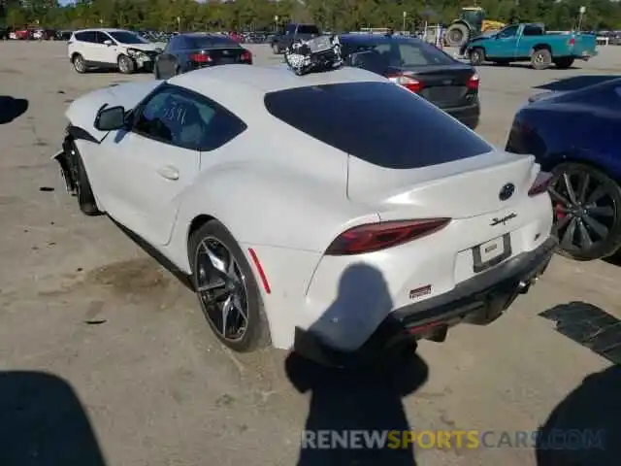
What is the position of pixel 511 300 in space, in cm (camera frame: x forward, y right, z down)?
(294, 106, 36)

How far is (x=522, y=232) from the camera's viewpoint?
9.70ft

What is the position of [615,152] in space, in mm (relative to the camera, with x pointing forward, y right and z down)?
(4031, 2205, -578)

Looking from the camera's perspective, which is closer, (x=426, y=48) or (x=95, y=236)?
(x=95, y=236)

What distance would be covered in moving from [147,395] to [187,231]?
3.10ft

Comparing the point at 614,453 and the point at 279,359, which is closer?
the point at 614,453

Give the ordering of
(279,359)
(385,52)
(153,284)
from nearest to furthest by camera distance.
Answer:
(279,359) → (153,284) → (385,52)

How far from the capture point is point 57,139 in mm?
8812

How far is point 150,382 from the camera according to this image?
295 cm

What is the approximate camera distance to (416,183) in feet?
8.43

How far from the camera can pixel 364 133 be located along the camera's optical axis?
3.00 m

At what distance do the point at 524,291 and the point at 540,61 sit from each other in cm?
2221

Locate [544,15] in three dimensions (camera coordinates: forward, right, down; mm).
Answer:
(68000, 28560, -26549)

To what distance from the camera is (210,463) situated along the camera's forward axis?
2.43m

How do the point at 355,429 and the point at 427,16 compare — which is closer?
the point at 355,429

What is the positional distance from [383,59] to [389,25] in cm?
6931

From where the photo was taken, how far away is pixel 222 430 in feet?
8.60

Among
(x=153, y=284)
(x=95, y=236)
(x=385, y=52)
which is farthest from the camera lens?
(x=385, y=52)

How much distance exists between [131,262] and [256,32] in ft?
238

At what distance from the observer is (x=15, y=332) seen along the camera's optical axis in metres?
3.38

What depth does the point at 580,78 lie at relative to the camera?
18.2 meters

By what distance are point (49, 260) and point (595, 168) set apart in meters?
4.25

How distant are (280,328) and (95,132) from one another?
2.69 m
